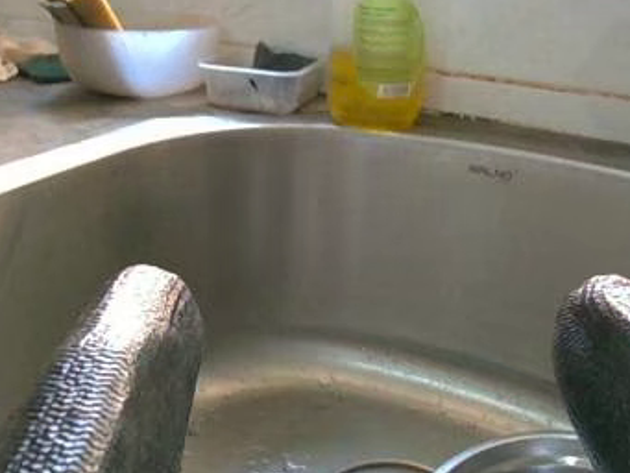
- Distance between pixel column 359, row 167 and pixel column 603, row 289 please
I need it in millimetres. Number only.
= 462
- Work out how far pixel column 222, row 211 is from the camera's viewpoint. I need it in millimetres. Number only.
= 541
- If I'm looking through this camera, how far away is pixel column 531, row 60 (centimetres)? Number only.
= 54
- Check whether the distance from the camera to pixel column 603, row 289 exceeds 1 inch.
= Yes.
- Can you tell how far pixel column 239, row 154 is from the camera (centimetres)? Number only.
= 54
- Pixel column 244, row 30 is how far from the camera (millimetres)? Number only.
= 644
